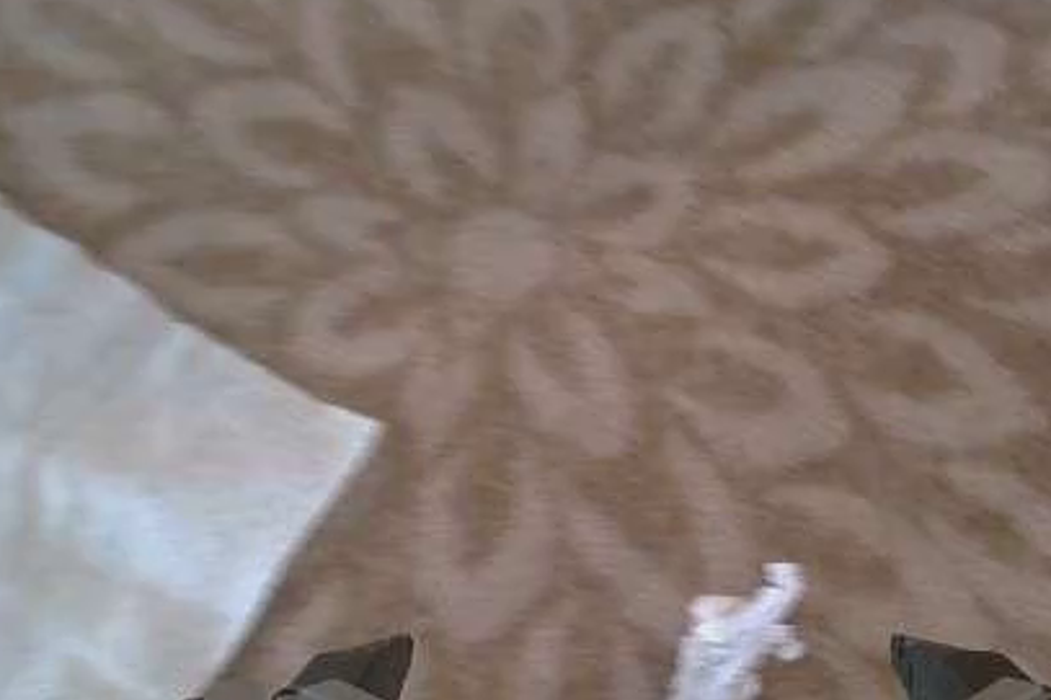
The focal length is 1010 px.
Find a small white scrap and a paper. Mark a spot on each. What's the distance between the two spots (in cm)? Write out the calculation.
Small white scrap: at (734, 634), depth ≈ 26.8 cm
Paper: at (58, 494), depth ≈ 27.0 cm
Difference across the image ≈ 18.5 cm
Depth difference = 27.0 - 26.8 = 0.2 cm
Straight-line distance = √(difference across the image² + depth difference²) = √(18.5² + 0.2²) = 18.5 cm
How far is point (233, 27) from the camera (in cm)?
33.3
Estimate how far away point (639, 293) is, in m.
0.304
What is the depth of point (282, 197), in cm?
31.1
